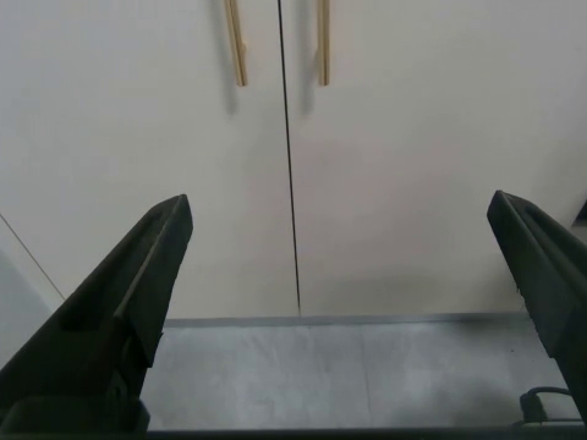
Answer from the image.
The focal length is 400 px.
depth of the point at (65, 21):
0.378 metres
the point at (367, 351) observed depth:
0.808 metres
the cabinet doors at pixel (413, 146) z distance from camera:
0.476 metres
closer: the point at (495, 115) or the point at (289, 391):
the point at (495, 115)
